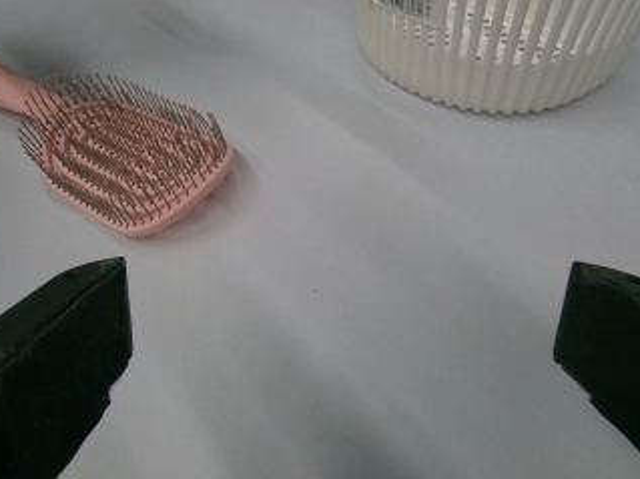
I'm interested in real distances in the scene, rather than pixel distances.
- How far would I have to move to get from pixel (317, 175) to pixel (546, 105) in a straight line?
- 4.6 inches
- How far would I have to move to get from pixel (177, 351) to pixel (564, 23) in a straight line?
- 8.1 inches
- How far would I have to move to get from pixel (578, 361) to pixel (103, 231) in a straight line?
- 7.8 inches
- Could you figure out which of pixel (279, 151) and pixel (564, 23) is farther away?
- pixel (279, 151)
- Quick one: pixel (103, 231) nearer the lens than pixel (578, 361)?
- nope
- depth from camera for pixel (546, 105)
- 8.5 inches
